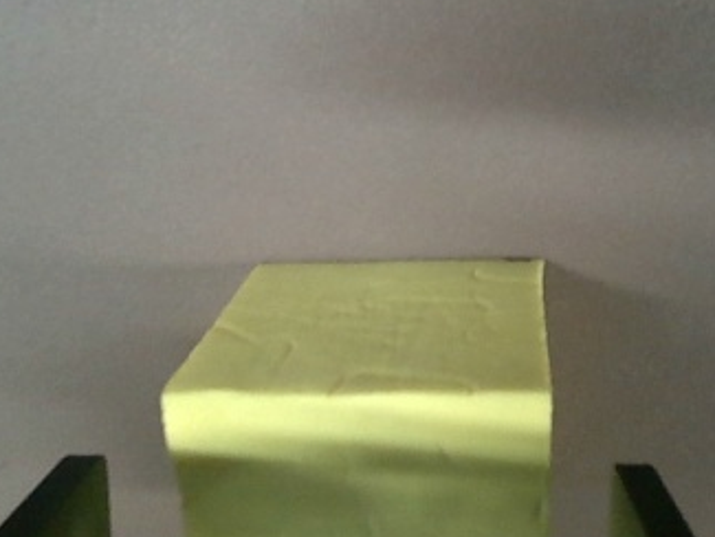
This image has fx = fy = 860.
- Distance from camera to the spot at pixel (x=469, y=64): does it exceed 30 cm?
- no
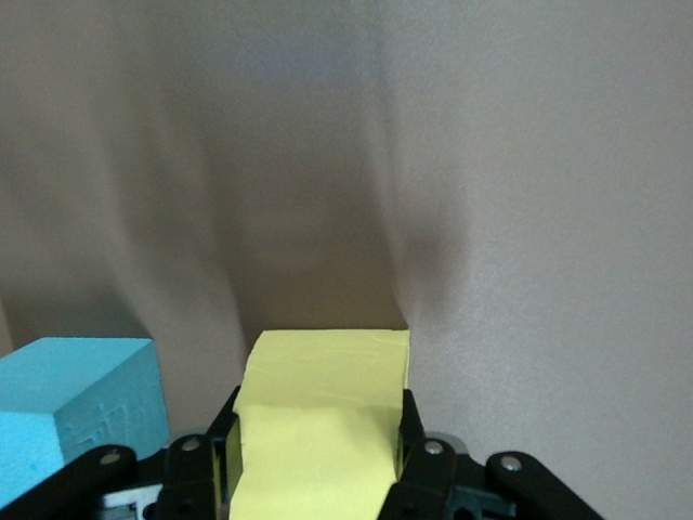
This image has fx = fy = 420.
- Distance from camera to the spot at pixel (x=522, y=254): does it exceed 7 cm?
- yes
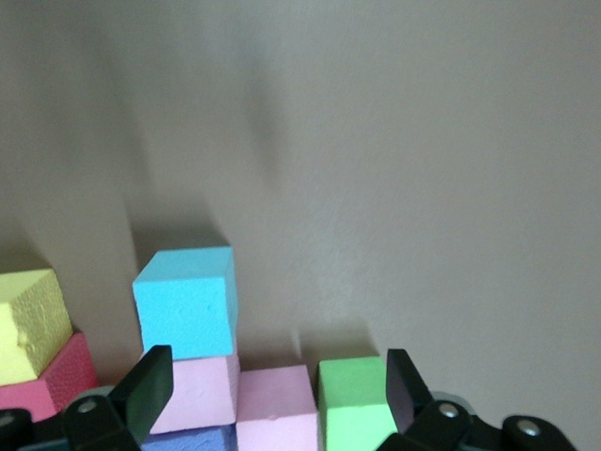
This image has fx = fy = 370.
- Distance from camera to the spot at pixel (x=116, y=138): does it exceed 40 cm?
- no
